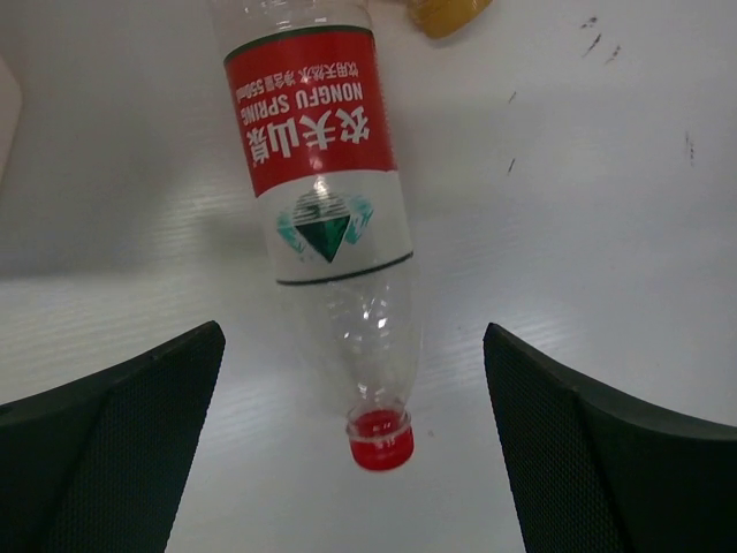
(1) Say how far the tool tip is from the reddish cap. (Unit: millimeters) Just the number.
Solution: 88
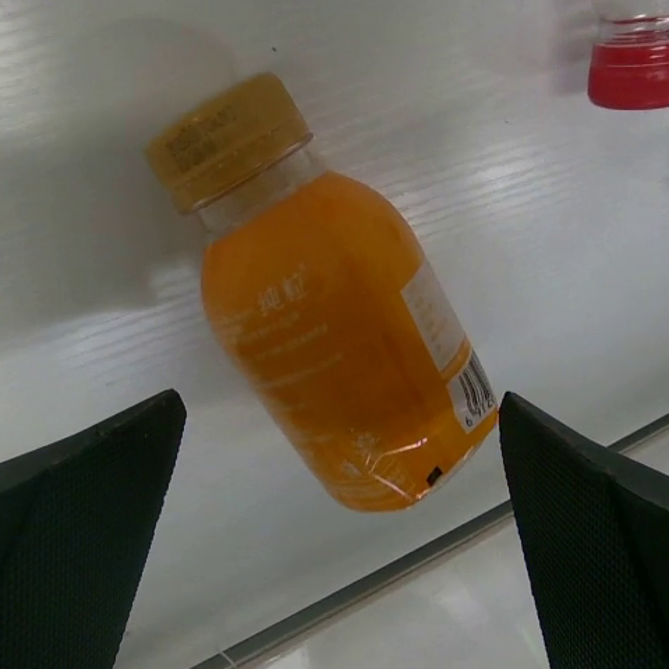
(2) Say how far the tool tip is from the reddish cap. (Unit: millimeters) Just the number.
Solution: 133
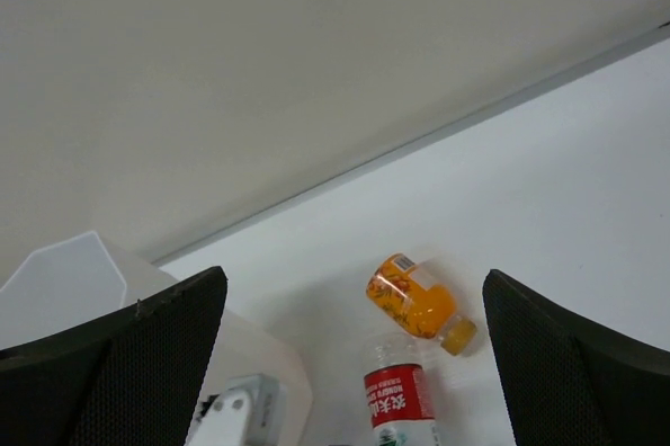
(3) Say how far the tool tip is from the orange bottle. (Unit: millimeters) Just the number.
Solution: 314
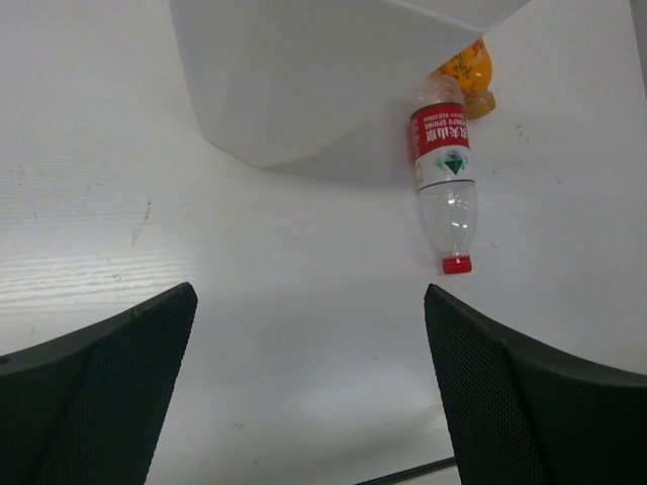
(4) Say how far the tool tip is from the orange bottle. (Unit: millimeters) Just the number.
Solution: 426
